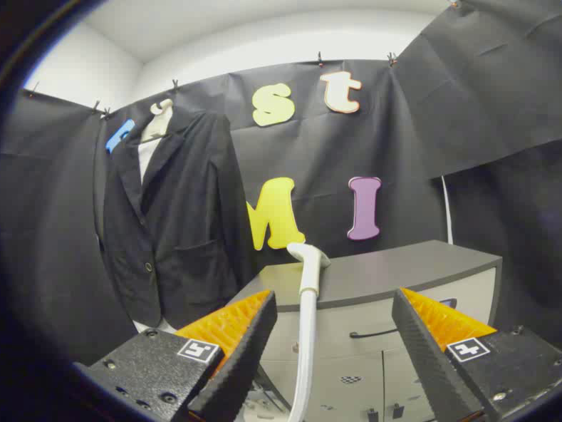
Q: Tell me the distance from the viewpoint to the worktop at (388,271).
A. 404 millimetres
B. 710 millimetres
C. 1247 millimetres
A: A
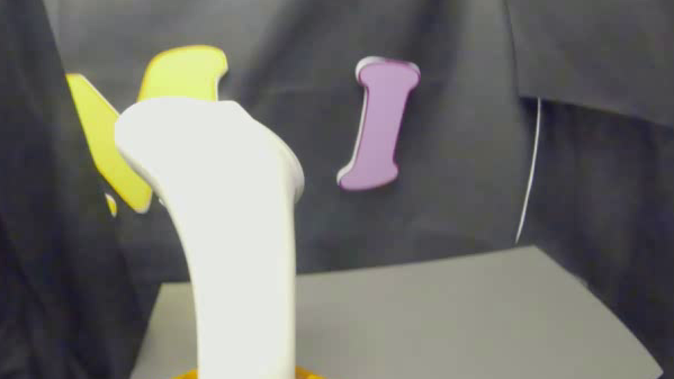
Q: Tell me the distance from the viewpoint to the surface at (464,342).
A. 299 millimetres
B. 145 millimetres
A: A
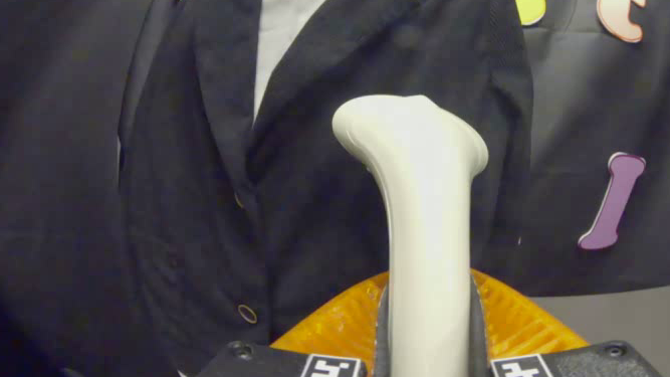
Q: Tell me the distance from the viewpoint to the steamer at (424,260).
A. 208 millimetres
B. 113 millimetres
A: B
